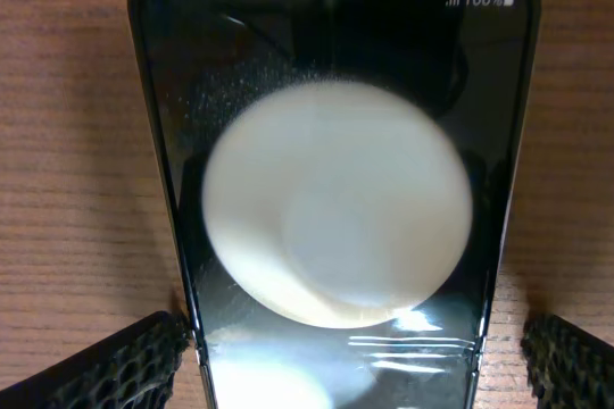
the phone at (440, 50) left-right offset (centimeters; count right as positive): 1.6
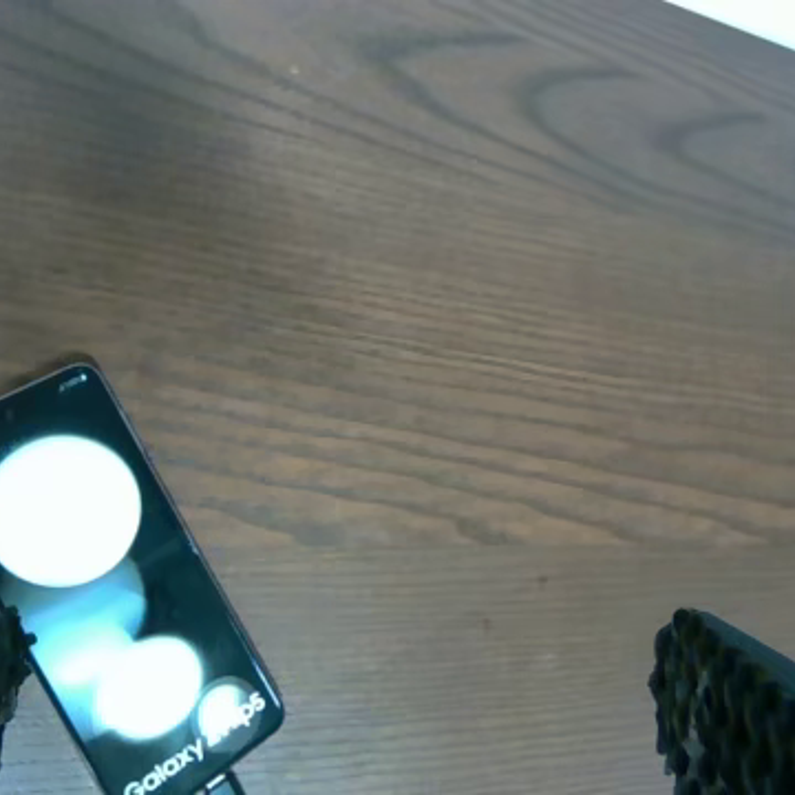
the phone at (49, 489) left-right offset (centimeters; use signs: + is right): -10.7
